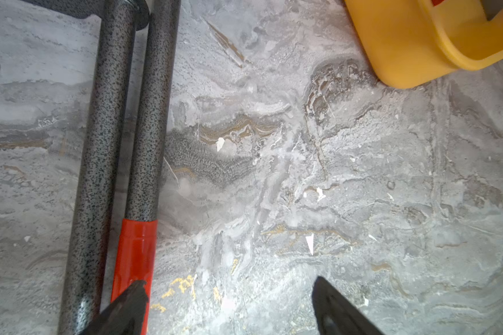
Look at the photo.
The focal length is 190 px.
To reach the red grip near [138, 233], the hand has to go left.
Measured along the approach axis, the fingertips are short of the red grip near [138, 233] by 4 centimetres.
